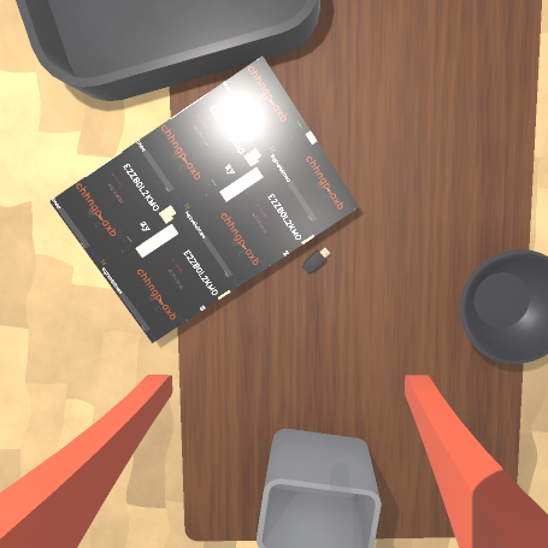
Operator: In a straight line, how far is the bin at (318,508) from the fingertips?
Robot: About 33.9 centimeters.
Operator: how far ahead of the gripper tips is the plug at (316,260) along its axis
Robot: About 27.0 centimeters.
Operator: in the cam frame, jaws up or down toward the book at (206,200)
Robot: Up.
